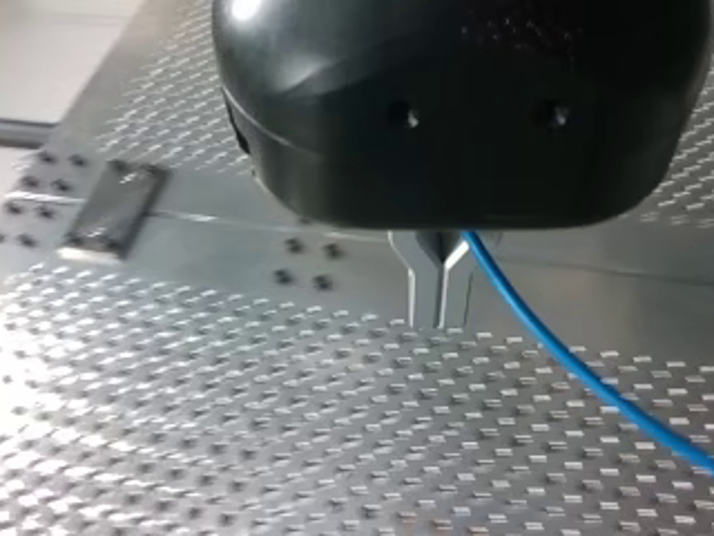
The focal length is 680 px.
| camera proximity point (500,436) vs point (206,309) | point (500,436) |
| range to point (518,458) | 39 cm |
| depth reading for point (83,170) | 59 cm |
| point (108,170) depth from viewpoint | 59 cm |
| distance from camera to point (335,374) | 45 cm |
